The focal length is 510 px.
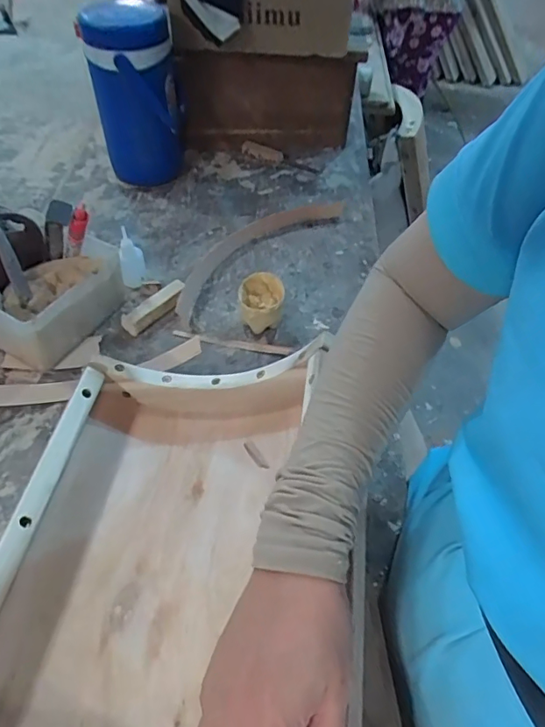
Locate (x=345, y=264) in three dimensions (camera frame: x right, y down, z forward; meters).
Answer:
(0.107, -0.145, 0.739)

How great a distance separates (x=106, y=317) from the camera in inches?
25.34

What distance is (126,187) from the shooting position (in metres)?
0.85

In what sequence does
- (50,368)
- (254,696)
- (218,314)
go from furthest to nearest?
(218,314) > (50,368) > (254,696)

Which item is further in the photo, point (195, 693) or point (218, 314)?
point (218, 314)

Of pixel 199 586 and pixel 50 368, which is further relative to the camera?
pixel 50 368

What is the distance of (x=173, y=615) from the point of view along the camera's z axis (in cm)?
41.1

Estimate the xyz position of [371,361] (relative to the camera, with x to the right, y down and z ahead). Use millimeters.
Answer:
(65, -1, 333)

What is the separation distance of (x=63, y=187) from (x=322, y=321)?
1.677 feet

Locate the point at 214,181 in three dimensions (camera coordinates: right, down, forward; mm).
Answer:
(-100, -313, 871)

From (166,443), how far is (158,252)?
1.129 ft

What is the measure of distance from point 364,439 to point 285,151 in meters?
0.74

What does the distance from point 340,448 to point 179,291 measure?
1.373 feet

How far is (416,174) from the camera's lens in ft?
4.85

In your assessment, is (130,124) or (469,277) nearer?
(469,277)

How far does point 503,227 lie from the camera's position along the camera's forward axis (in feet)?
0.89

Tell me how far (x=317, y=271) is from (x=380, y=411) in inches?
16.76

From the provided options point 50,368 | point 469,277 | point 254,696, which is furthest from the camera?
point 50,368

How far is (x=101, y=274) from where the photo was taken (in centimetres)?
59.4

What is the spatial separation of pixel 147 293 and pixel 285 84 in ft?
1.49

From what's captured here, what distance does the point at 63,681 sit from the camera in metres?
0.39

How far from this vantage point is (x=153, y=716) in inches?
14.49

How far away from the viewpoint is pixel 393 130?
139.8cm
